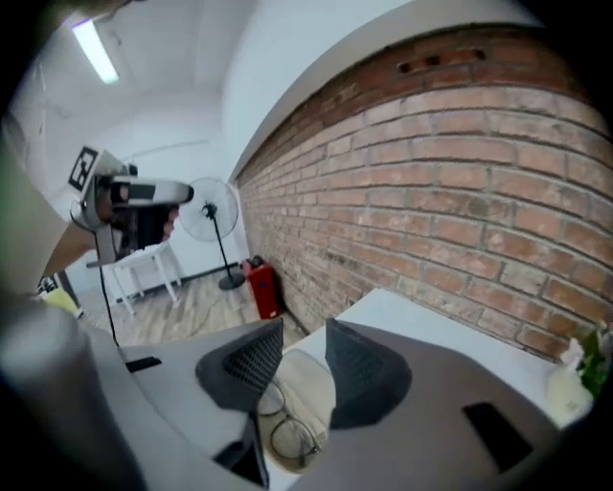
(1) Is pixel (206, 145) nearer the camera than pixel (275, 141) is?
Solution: No
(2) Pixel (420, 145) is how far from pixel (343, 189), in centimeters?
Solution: 27.0
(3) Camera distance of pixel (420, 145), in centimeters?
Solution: 24.0
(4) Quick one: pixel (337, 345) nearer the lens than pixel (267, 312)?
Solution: Yes
